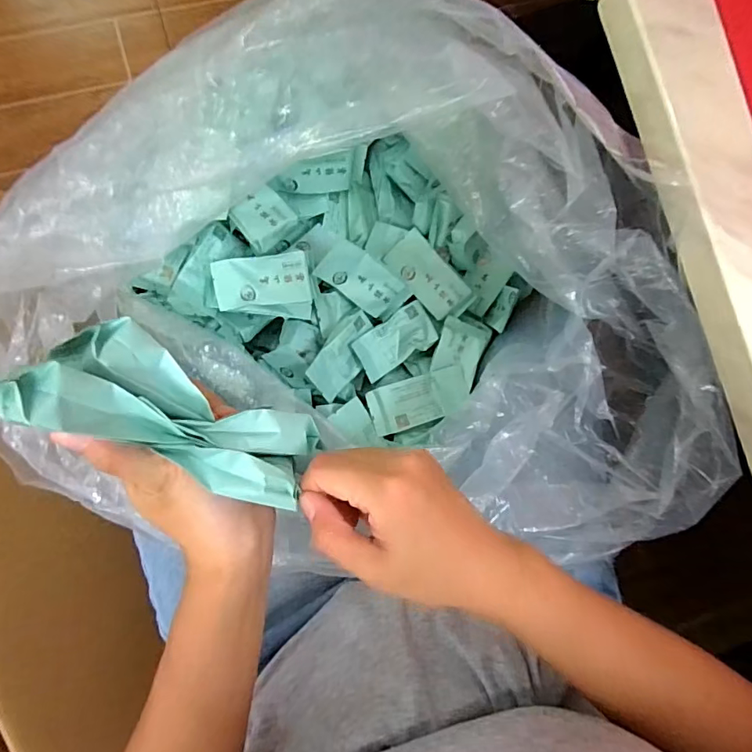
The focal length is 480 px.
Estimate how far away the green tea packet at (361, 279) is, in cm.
55.9
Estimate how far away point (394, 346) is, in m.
0.57
